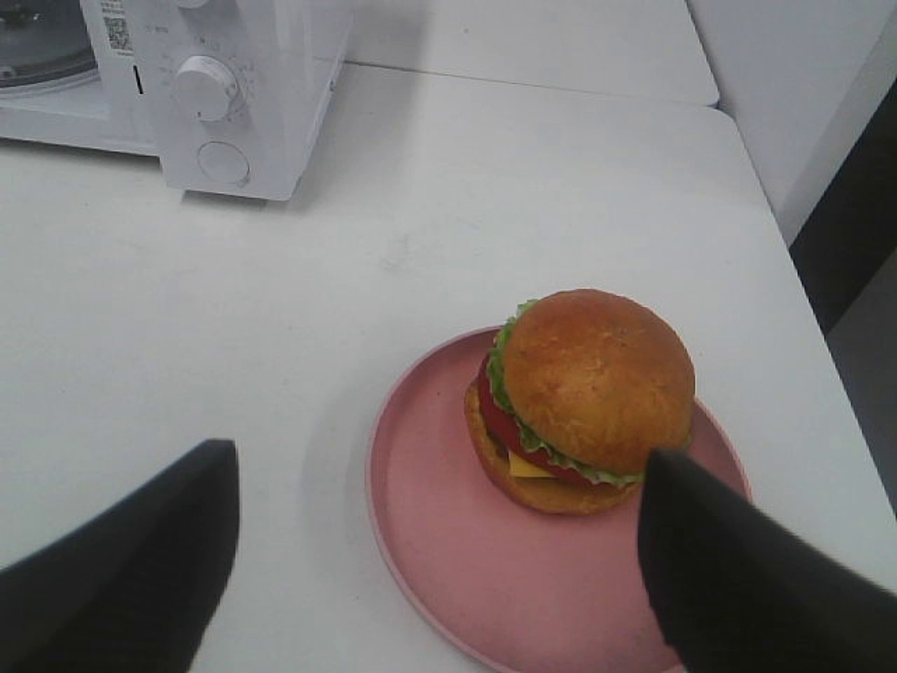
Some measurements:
Up or down, and how much, to bring the fingers in line with the pink plate seen at (449,560) in the wrist camera picture (cm)? Answer in JSON. Count down as positive. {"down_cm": 16.0}
Along the direction of approach, how far does the pink plate seen at (449,560) lie ahead of the tips (cm)? Answer in JSON. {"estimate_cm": 17.2}
